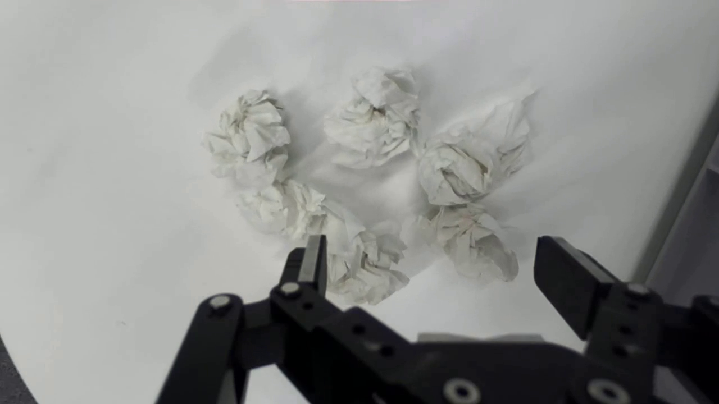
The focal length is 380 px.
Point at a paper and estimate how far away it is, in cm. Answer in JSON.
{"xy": [371, 127], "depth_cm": 18.3}
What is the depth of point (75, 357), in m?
0.294
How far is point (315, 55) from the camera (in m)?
0.198
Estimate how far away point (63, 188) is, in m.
0.223
